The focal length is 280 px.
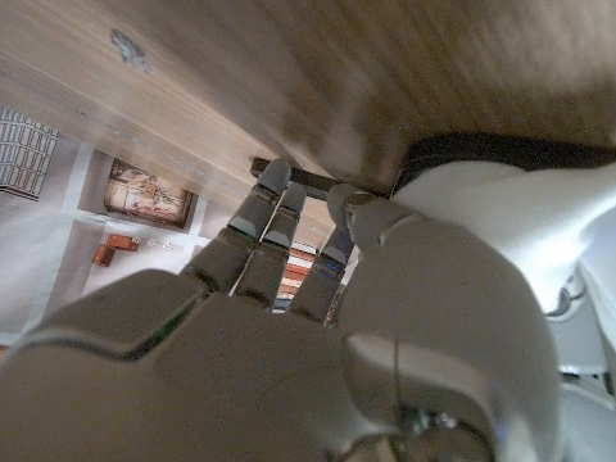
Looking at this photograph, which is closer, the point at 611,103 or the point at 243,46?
the point at 611,103

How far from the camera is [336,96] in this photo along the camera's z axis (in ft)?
0.361

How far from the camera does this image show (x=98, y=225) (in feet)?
1.785

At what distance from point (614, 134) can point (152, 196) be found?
637mm

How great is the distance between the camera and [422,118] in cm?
10.0

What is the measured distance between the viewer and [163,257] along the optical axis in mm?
597

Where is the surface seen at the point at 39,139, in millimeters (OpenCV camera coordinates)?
(-425, -134, 500)

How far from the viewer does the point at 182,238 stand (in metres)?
0.611

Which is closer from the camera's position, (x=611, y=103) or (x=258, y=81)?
(x=611, y=103)

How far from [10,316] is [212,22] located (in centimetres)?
62.7

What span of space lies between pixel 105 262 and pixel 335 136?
1.853 ft

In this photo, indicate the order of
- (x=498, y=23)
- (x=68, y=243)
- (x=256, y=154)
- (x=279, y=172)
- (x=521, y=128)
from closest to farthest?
(x=498, y=23) < (x=521, y=128) < (x=279, y=172) < (x=256, y=154) < (x=68, y=243)

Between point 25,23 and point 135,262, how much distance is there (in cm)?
47.4

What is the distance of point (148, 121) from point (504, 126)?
25.5 centimetres

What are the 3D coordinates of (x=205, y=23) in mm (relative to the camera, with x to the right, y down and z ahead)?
(-34, -65, 102)

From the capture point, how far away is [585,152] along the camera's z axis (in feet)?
0.263

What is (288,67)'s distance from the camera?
105 mm

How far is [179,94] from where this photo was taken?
17.0 cm

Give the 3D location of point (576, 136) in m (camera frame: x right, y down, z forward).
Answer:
(0.079, -0.026, 0.078)

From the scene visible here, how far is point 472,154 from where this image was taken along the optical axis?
96 mm

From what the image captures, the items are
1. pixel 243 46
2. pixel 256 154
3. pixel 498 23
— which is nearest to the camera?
pixel 498 23

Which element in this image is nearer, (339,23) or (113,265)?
(339,23)

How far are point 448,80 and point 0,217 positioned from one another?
2.157 feet
